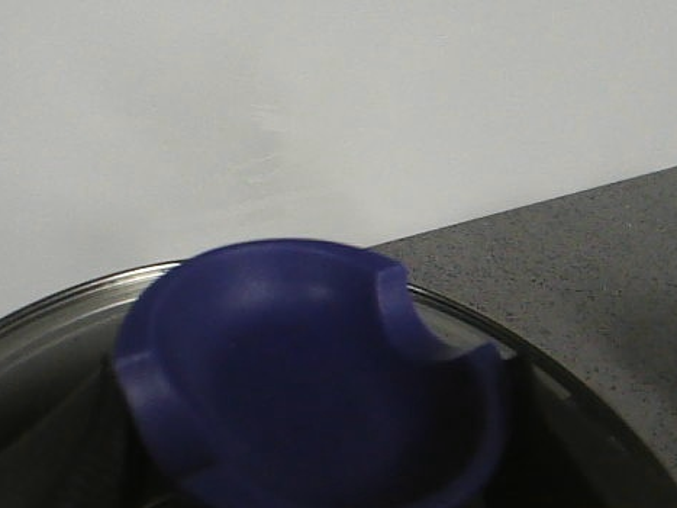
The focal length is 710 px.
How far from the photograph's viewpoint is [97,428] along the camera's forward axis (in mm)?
89

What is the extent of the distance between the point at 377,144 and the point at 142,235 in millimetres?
148

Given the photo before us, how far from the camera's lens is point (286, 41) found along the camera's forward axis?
0.366 m

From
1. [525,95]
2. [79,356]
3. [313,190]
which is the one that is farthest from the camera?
[525,95]

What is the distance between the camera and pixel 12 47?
0.305m

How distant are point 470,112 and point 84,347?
32.3 cm

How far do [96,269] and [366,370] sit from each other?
29.2 cm

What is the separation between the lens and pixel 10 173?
1.097ft

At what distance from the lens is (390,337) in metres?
0.127

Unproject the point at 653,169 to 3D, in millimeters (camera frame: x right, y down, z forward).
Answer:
(247, -67, 568)

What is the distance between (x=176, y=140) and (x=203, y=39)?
0.175 feet

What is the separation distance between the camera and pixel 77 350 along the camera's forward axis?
0.615 ft

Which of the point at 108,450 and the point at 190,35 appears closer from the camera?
the point at 108,450

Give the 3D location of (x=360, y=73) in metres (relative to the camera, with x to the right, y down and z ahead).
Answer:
(0.012, -0.102, 0.397)

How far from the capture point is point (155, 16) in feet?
1.075

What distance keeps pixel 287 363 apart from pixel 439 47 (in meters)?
0.327

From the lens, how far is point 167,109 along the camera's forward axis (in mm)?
353

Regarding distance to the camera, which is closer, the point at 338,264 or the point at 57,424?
the point at 57,424

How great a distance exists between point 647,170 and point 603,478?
535 mm

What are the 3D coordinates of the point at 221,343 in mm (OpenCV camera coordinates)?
(-20, 15, 123)

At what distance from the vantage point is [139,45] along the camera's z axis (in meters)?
0.331

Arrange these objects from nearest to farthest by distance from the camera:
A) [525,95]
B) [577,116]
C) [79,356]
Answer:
1. [79,356]
2. [525,95]
3. [577,116]

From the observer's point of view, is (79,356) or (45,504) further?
(79,356)
